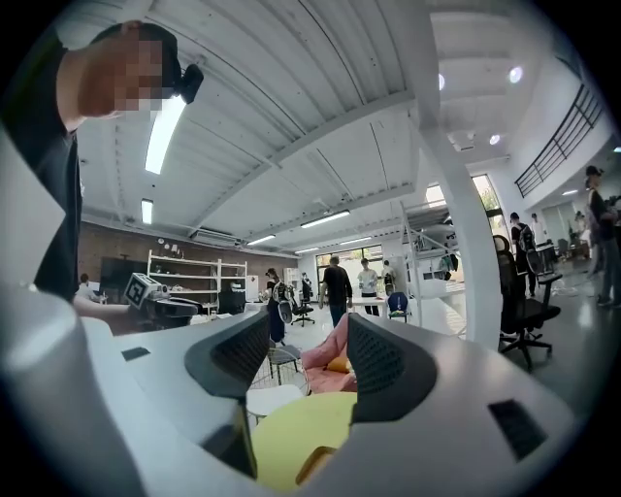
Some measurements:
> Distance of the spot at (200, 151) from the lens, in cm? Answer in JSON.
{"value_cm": 151.9}
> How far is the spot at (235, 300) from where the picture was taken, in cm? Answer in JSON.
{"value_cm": 426.9}
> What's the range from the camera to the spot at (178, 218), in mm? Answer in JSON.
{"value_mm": 3154}
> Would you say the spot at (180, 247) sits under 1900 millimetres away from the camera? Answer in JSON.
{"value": false}
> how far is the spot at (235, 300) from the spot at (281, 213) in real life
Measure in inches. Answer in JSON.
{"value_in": 123.8}
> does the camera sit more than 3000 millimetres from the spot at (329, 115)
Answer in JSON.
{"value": false}
